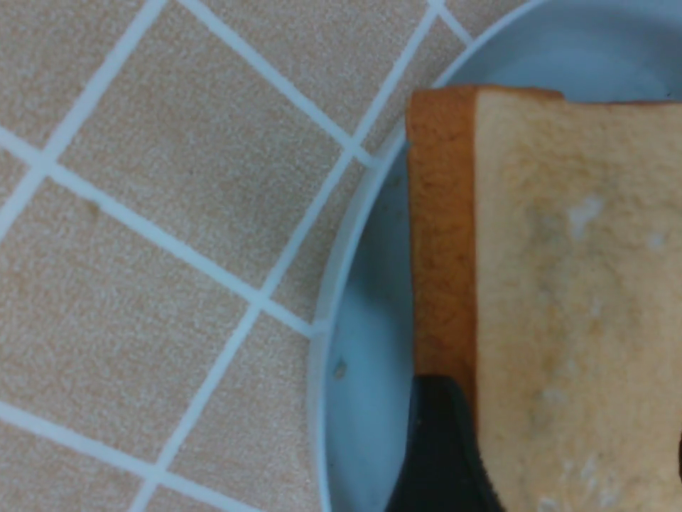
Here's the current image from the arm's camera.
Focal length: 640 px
- Measure how far the spot at pixel (x=114, y=390) and the spot at pixel (x=647, y=400) are from each other. I need it in metres.
= 0.121
- How far off is the spot at pixel (x=361, y=363) from the spot at pixel (x=45, y=185)? I need it in metres.
= 0.075
- Tell me the distance between the spot at pixel (x=658, y=175) and the spot at pixel (x=19, y=193). I need it in metres.
= 0.133
